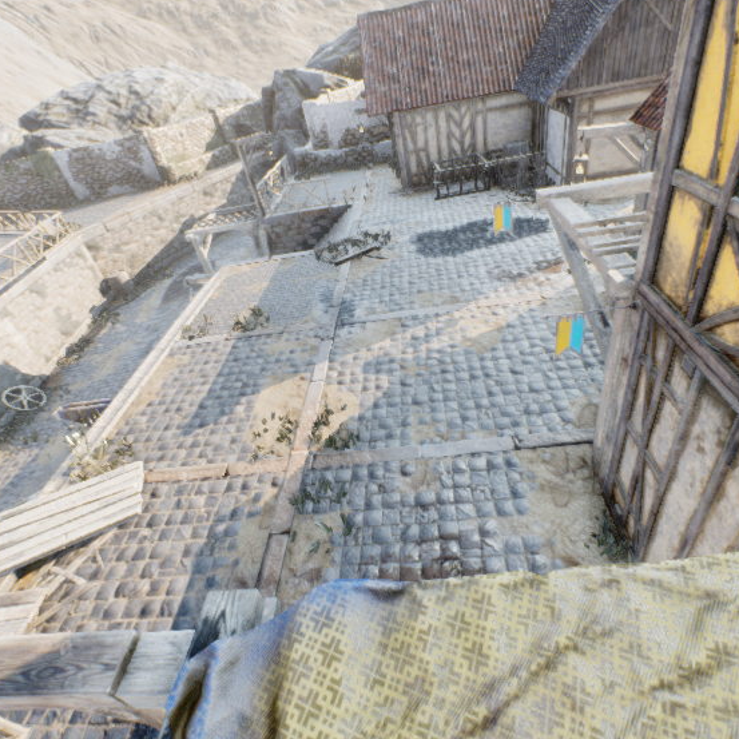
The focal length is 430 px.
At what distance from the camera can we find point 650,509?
4.10m

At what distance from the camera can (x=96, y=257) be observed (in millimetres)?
22182

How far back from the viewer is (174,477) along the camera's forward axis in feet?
23.7

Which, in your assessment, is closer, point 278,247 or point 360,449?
point 360,449

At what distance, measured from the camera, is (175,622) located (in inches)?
211

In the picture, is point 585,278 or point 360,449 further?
point 360,449

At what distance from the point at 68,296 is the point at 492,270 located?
18922mm

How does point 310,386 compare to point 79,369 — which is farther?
point 79,369

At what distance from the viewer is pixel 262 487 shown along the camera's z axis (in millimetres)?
6694

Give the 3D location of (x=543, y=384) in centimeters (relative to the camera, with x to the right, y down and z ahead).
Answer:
(299, 24, 719)

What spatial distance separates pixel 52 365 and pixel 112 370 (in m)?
2.96

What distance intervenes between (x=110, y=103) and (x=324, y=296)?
33.6 meters

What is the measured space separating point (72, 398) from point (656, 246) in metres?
18.2

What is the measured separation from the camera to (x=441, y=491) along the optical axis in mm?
5981

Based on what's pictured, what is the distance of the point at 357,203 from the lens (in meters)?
17.1

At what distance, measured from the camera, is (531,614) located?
1.79m

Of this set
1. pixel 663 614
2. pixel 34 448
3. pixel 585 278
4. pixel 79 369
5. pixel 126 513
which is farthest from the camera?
pixel 79 369

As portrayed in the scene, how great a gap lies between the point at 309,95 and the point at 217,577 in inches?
1284

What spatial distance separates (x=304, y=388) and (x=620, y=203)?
1117 cm

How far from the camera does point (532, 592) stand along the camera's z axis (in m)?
1.86

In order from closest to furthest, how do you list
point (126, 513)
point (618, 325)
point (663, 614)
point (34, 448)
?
1. point (663, 614)
2. point (618, 325)
3. point (126, 513)
4. point (34, 448)

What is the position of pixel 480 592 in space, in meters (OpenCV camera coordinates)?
(0.49, 0.98, 1.90)

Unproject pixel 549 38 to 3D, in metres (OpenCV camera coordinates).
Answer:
(5.98, -10.97, 13.45)
